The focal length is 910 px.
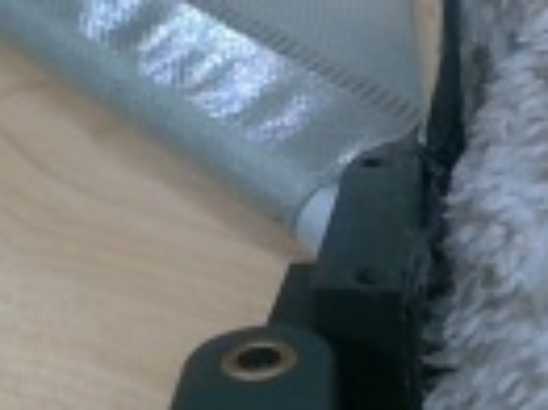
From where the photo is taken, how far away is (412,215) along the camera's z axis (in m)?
0.087

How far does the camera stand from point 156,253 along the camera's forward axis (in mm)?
148

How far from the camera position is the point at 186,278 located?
5.70 inches

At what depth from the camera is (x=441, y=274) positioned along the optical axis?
0.084 metres

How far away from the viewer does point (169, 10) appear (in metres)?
0.179

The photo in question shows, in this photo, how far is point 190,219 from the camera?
151 millimetres

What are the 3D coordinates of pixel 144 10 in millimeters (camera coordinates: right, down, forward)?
(-23, -37, 180)

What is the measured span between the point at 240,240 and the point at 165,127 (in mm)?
26

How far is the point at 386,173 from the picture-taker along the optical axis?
9.5 cm

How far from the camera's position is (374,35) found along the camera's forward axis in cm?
16.7

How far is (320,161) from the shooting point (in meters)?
0.143

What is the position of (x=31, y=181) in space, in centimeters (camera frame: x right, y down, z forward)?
(-3.8, -0.4, 16.1)

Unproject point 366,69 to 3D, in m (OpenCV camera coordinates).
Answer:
(0.017, -0.024, 0.163)

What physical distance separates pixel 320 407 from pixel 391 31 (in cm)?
11.2
